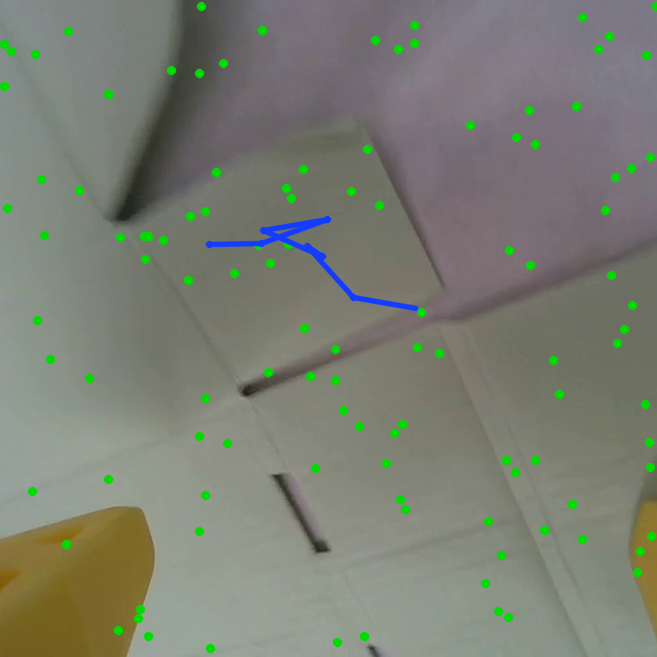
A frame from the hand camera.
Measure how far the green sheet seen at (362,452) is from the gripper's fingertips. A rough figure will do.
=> 2 cm
